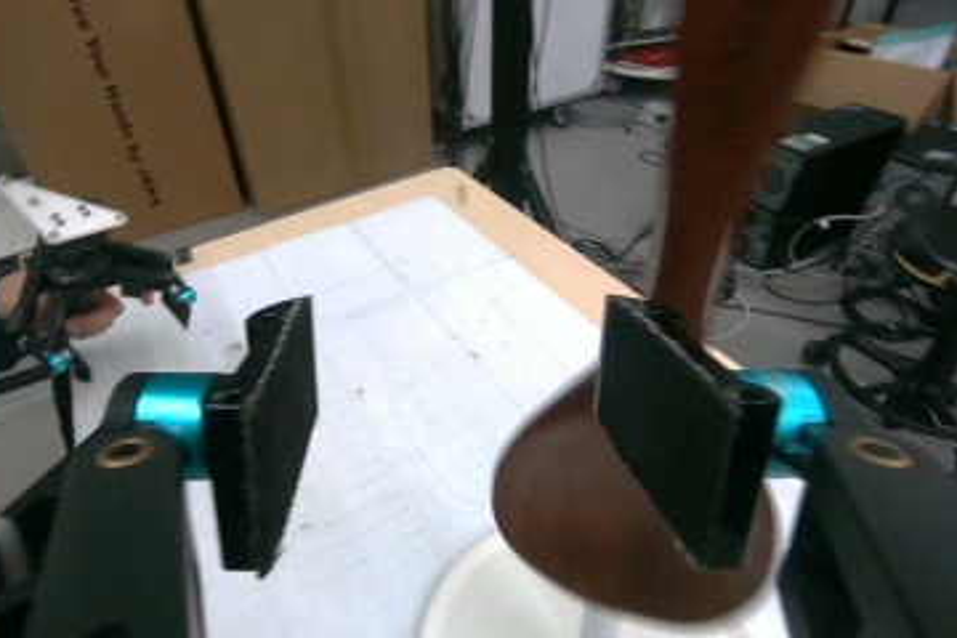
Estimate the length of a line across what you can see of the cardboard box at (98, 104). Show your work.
Real span ≈ 61.8 cm
Opposite edges: (9, 129), (207, 74)
Span in pixels = √((207 − 9)² + (129 − 74)²) = 205 px
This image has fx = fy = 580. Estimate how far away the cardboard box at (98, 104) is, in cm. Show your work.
Distance from the camera = focal length × real span ÷ span in pixels = 580 × 61.8 ÷ 205 = 174.8 cm
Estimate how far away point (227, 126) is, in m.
2.10
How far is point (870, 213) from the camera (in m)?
1.49
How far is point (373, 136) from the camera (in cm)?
221.3
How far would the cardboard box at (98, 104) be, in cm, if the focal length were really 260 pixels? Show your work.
Distance from the camera = focal length × real span ÷ span in pixels = 260 × 61.8 ÷ 205 = 78.4 cm
